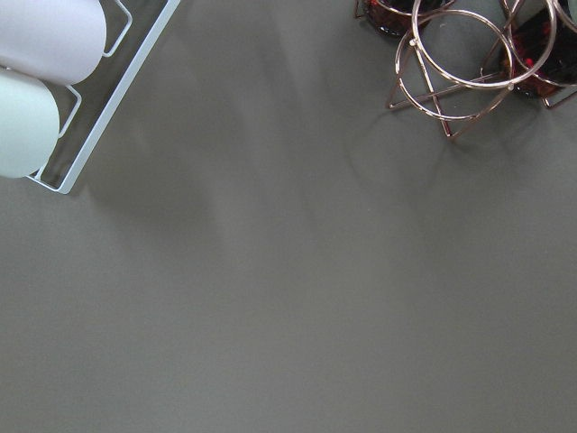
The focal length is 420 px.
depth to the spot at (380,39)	38.0 centimetres.
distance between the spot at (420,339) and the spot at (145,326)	23.4 centimetres.
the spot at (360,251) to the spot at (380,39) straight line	19.3 centimetres.
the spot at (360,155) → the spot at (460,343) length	17.8 centimetres.
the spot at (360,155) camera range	37.0 centimetres.
